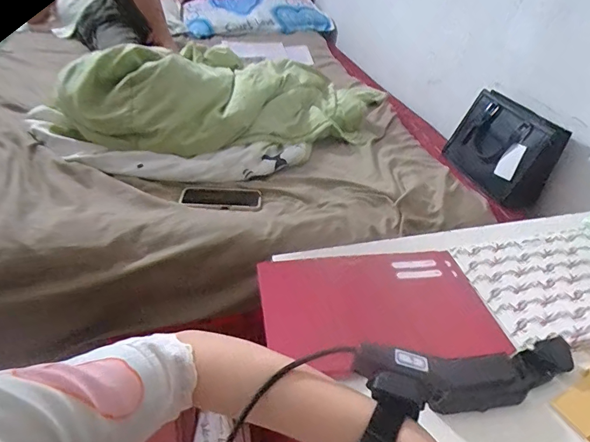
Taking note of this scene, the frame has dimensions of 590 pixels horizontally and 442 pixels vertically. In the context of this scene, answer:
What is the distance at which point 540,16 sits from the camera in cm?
104.2

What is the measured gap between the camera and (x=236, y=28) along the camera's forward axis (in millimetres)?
1810

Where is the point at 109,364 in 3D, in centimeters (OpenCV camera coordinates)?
(-14.0, 10.8, 30.5)

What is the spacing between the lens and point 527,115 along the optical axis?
0.947 meters

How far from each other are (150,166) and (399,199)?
55.4cm

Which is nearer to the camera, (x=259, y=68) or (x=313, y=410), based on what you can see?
(x=313, y=410)

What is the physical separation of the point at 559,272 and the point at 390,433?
16.97 inches

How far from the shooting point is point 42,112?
1.024 meters

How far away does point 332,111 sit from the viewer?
3.720 feet

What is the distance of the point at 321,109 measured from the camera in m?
1.143

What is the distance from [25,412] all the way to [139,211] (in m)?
0.578

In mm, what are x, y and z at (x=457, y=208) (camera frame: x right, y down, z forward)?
(358, -27, 894)

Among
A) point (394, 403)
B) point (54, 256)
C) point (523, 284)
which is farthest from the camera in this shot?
point (54, 256)

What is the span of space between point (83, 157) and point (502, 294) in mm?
859

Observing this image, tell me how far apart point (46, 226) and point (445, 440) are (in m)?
0.682

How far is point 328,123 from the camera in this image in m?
1.101

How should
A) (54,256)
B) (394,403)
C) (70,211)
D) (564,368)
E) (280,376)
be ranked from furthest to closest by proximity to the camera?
(70,211) → (54,256) → (564,368) → (280,376) → (394,403)

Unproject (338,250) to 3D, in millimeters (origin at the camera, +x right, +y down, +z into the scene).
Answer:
(63, 44, 593)

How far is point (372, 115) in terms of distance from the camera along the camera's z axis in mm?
1216

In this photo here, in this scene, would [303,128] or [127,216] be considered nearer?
[127,216]

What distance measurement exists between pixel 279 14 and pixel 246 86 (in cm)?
103.2

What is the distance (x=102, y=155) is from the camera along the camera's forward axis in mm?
890

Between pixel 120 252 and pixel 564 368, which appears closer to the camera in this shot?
pixel 564 368
